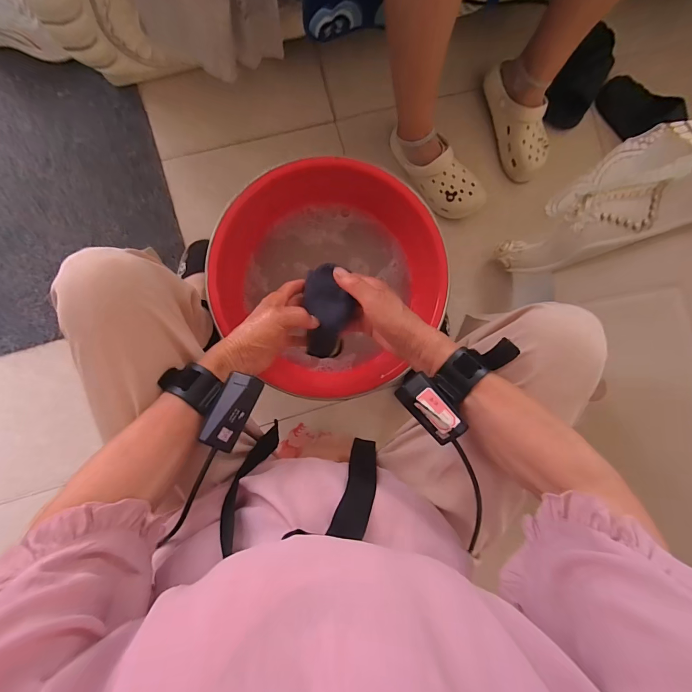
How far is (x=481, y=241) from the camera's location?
0.83 metres

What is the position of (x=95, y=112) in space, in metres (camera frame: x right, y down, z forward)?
(-0.520, -0.486, 0.752)

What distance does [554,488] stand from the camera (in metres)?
0.30

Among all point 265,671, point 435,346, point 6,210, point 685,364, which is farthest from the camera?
point 6,210

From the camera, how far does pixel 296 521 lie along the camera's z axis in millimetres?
306

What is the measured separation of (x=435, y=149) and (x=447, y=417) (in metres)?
0.62

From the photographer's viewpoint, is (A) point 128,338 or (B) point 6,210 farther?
(B) point 6,210

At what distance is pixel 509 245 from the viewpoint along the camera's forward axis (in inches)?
30.38

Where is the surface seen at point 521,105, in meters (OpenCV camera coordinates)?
(0.371, -0.508, 0.765)

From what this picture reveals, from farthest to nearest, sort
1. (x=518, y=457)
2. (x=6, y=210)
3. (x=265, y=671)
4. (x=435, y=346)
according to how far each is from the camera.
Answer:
(x=6, y=210)
(x=435, y=346)
(x=518, y=457)
(x=265, y=671)

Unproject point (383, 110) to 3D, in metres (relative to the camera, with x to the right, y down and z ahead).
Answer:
(0.083, -0.519, 0.797)

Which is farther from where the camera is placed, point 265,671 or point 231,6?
point 231,6

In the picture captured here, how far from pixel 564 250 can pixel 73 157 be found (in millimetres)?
1005

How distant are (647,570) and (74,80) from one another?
3.729 feet

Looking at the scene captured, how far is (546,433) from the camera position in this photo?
0.31 m

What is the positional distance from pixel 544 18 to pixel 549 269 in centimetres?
46.3

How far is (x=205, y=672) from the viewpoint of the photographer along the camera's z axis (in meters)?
0.17

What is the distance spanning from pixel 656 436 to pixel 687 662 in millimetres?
529

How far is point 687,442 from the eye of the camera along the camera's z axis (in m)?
0.54

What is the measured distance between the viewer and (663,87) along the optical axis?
2.863 feet

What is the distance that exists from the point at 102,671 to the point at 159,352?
0.770 ft

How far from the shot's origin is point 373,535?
31.2 cm

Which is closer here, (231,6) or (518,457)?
(518,457)
